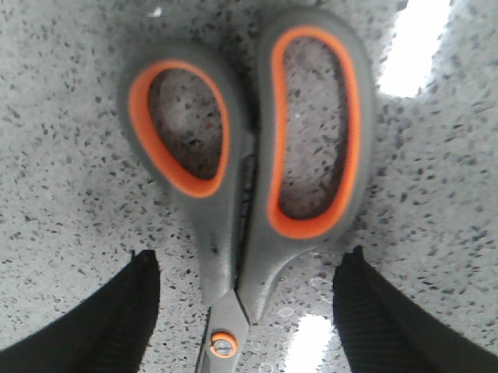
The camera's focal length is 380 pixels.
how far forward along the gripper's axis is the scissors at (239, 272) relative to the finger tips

0.019 metres

